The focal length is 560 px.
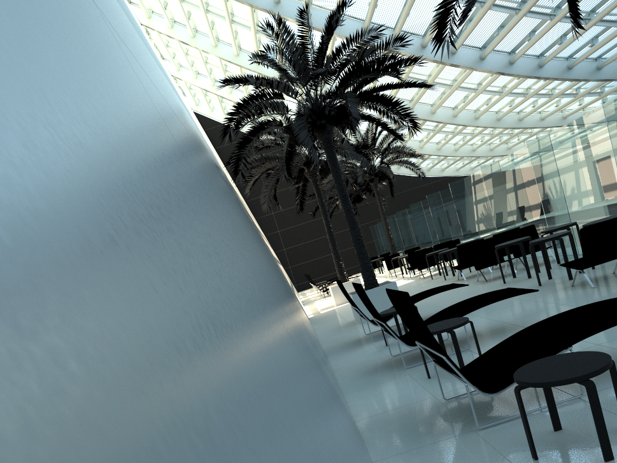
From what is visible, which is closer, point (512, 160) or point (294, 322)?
point (294, 322)

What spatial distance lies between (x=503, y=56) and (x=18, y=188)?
20.4 metres

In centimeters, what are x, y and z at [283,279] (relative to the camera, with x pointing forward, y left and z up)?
(1082, 50, -94)

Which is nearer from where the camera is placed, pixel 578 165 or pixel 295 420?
pixel 295 420

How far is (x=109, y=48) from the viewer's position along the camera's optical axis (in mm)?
2447

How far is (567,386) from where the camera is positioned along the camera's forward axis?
4308 millimetres

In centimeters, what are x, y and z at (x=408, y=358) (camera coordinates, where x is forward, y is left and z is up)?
(709, -131, -164)

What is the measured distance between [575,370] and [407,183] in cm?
3514

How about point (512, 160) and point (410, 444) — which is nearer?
point (410, 444)

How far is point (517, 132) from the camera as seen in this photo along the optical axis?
2770cm

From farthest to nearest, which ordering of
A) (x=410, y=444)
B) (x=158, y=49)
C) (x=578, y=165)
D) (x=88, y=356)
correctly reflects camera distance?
(x=158, y=49)
(x=578, y=165)
(x=410, y=444)
(x=88, y=356)

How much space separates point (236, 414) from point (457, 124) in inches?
1010

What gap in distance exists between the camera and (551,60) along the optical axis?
62.6 feet

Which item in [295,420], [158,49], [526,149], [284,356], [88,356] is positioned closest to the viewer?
[88,356]

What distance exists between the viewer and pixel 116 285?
624 millimetres

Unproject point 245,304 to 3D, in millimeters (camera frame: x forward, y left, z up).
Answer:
(1801, 206, -235)

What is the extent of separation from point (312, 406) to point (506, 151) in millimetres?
31596

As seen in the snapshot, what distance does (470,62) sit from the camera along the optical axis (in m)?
19.0

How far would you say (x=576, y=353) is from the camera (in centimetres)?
344

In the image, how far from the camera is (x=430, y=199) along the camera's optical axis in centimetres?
2072

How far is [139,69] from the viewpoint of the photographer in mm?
3789

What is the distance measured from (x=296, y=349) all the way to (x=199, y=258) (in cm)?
168

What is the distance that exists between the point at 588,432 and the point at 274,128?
10.7 meters
